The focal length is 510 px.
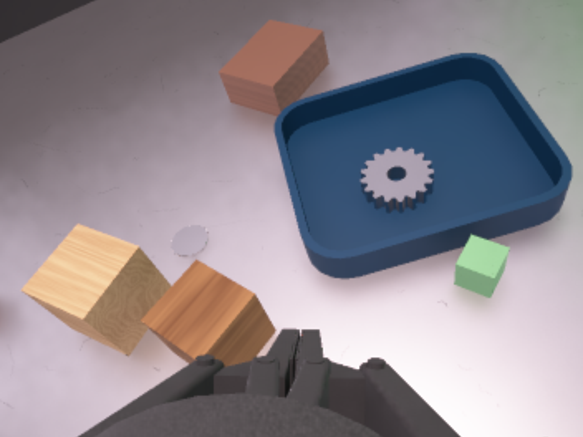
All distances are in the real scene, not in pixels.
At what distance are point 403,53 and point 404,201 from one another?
0.452 feet

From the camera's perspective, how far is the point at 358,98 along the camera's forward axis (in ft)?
1.05

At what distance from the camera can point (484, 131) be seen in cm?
29.0

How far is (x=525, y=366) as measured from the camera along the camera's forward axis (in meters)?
0.20

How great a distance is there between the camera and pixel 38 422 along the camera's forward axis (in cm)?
24.2

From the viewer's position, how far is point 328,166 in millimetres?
300

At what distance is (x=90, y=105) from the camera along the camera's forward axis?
15.68 inches

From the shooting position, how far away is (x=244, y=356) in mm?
229

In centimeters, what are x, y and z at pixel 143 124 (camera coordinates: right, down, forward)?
(-10.1, -6.3, 36.9)

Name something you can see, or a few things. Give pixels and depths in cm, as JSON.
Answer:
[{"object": "block", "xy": [211, 318], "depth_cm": 21.4}, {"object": "tray", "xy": [451, 131], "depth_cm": 29.6}, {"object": "coin", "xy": [189, 240], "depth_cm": 29.0}, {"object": "gear", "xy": [398, 169], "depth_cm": 27.7}, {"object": "cube", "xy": [481, 265], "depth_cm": 22.0}]

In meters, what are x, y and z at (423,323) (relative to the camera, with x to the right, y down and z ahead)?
(0.062, 0.049, 0.228)

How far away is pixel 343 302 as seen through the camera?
0.804 feet
